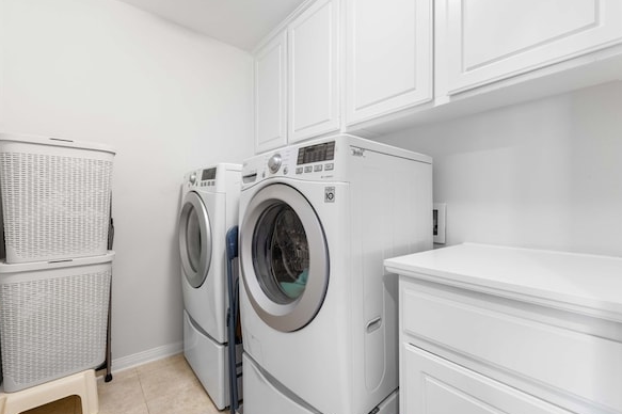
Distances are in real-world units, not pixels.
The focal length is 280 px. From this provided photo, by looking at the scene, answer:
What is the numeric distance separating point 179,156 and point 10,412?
1547mm

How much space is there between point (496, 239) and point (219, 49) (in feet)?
7.56

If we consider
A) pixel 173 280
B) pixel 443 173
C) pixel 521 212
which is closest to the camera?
pixel 521 212

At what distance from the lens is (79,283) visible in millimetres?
1345

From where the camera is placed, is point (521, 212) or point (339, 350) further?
point (521, 212)

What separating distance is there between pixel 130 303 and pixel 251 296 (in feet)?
3.93

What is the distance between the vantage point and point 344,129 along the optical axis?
1548 mm

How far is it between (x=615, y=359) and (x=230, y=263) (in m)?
1.29

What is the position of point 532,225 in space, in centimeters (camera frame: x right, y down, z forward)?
(90, 8, 114)

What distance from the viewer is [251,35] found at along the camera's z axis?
2166 millimetres

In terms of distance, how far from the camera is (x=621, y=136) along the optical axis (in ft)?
3.10

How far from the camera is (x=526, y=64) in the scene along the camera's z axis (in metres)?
0.89

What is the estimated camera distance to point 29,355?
4.04 ft

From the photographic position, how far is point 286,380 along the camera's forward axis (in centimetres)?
105

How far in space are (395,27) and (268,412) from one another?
1.75 m

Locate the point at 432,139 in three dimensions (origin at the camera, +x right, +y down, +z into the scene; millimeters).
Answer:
(636, -352, 1471)

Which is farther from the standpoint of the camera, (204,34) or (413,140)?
(204,34)

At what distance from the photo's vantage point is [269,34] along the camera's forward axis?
2128 mm

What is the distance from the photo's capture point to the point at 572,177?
1.04 meters

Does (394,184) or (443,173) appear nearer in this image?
(394,184)

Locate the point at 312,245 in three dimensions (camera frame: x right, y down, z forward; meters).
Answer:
(0.00, 0.13, 0.91)

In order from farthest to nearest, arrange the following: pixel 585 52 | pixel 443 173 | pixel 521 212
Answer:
pixel 443 173 → pixel 521 212 → pixel 585 52

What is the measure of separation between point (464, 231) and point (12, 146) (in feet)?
6.63
